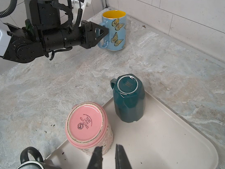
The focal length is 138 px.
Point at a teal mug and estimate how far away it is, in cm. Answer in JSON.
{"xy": [128, 99], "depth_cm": 30.0}
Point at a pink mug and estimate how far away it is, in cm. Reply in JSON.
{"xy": [88, 129], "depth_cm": 26.6}
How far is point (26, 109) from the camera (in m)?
0.459
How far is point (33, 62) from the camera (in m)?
0.589
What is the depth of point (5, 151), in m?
0.389
